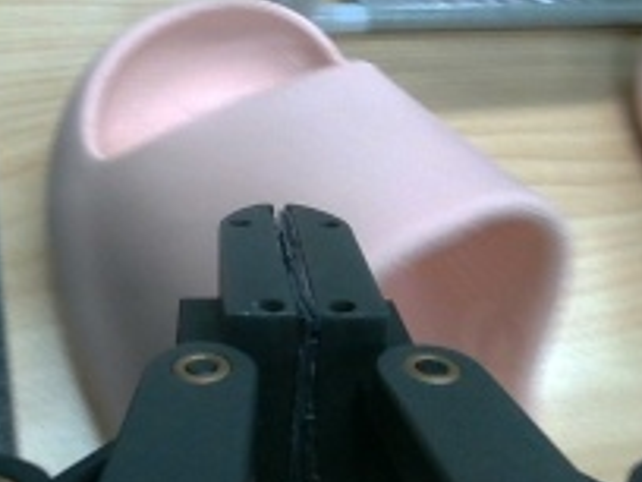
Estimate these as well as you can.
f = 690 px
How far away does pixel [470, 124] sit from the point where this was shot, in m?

0.275

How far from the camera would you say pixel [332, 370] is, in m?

0.083

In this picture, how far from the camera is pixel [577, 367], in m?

0.227

